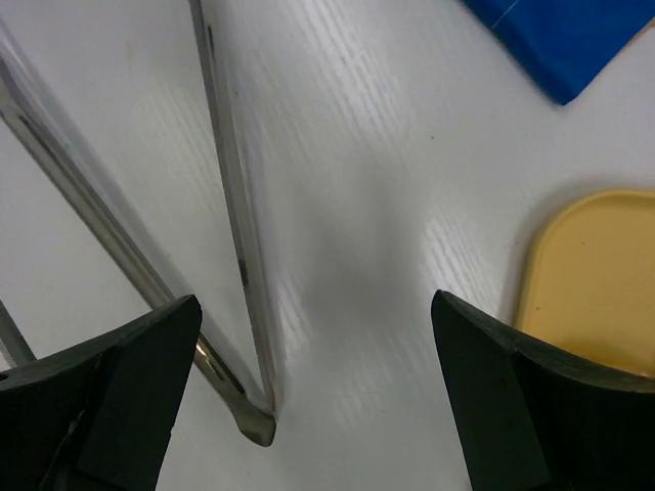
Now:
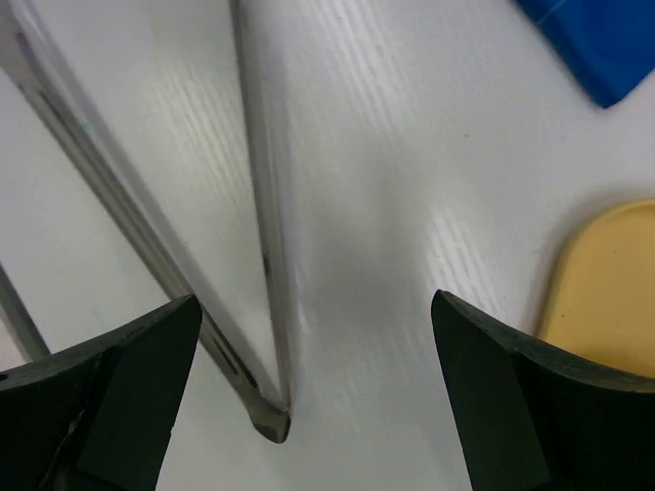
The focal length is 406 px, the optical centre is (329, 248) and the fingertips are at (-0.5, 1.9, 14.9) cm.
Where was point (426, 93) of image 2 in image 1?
[391, 99]
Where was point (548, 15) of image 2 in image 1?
[501, 18]
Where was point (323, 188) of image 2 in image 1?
[299, 196]
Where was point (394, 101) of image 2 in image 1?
[360, 108]
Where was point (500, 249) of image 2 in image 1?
[473, 245]
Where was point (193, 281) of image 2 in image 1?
[176, 291]
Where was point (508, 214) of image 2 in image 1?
[478, 211]
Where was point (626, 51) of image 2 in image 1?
[578, 51]
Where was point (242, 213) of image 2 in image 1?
[219, 223]
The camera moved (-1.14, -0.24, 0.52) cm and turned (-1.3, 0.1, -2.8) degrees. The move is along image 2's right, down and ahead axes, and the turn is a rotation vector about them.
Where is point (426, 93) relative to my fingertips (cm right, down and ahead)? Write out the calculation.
Match in image 1: (391, 99)
Lens distortion: small
Without the rotation = (391, 99) rotated by (1.3, -0.1, 2.8) degrees = (398, 92)
Disparity in x = 398 - 426 = -28 px
Pixels from centre = 398 - 329 = 69 px
Depth = (focal length * move right - pixels from centre * move ahead) / disparity = (406 * (-1.14) - 69 * 0.52) / (-28) = (-462.84 - 35.88) / (-28) = -498.72 / (-28) = 17.8 cm
Right of the camera = (x - centre x) * depth / focal length = (426 - 329) * 17.8 / 406 = 4.3 cm
Down from the camera = (y - centre y) * depth / focal length = (93 - 248) * 17.8 / 406 = -6.8 cm
Offset = (right, down, depth) - fingertips = (4.3, -6.8, 17.8) - (-0.5, 1.9, 14.9) = (4.8, -8.7, 2.9) cm
Between the fingers? no
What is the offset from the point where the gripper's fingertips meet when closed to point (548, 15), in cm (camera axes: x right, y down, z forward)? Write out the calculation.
Match in image 1: (501, 18)
Lens distortion: small
Without the rotation = (501, 18) rotated by (1.3, -0.1, 2.8) degrees = (514, 15)
Disparity in x = 514 - 548 = -34 px
Pixels from centre = 514 - 329 = 185 px
Depth = (focal length * move right - pixels from centre * move ahead) / disparity = (406 * (-1.14) - 185 * 0.52) / (-34) = (-462.84 - 96.2) / (-34) = -559.04 / (-34) = 16.4 cm
Right of the camera ~ 9.0 cm
Down from the camera ~ -9.5 cm
Offset = (right, down, depth) - fingertips = (9.0, -9.5, 16.4) - (-0.5, 1.9, 14.9) = (9.5, -11.4, 1.5) cm
Between the fingers? no
